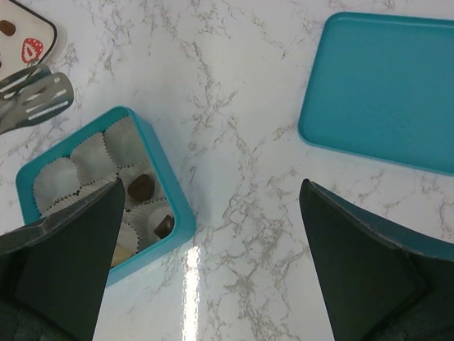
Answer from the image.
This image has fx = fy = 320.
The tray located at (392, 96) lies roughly 32 cm from the fingertips.
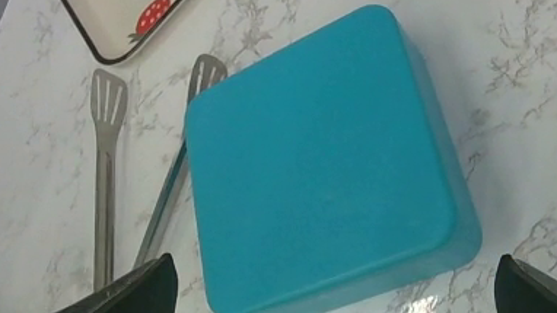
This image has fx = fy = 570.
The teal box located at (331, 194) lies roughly 22 cm from the fingertips.
